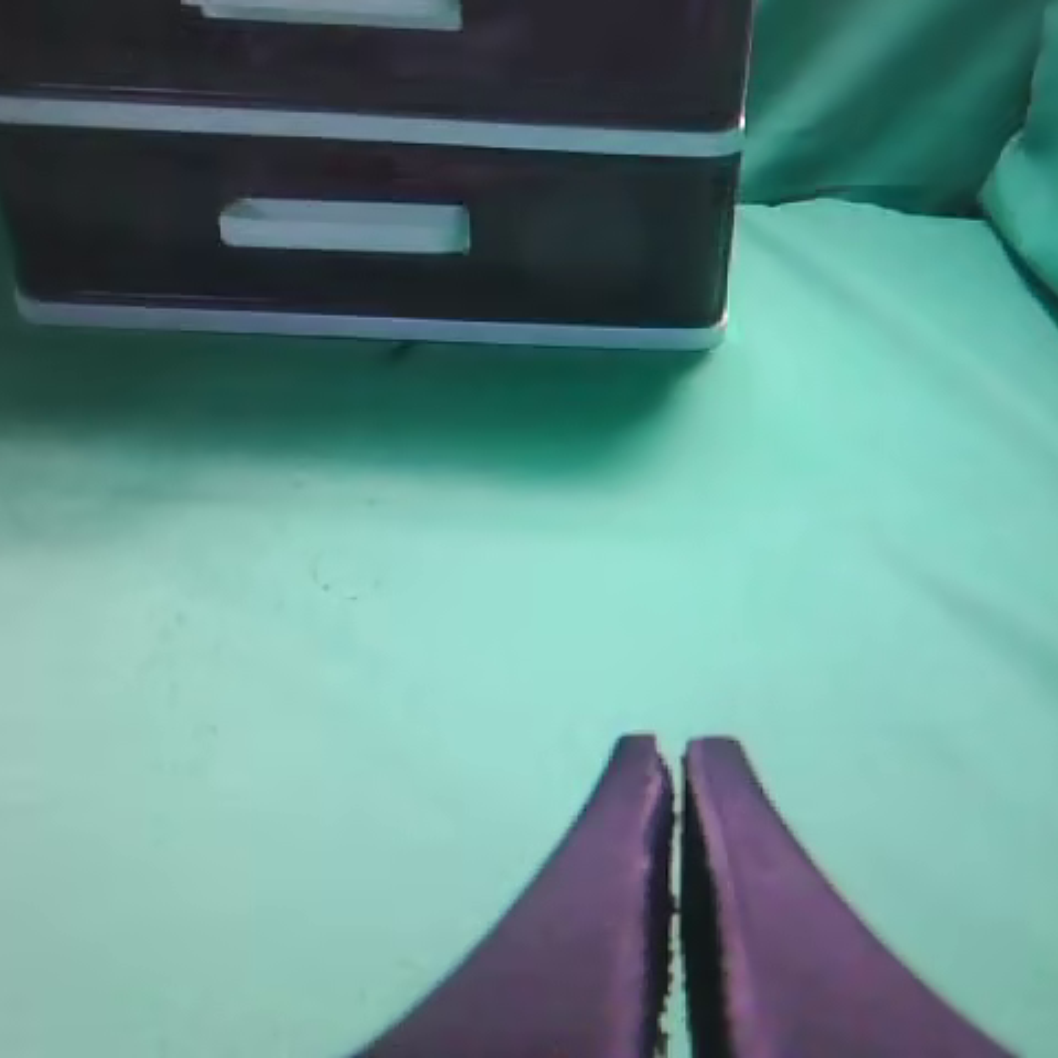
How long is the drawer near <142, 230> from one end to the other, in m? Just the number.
0.312

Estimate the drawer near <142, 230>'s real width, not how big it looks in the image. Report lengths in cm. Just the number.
8.4

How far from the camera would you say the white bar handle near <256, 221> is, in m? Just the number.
0.434

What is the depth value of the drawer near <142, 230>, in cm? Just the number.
46.9

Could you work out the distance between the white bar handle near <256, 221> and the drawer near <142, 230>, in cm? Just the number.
7.2

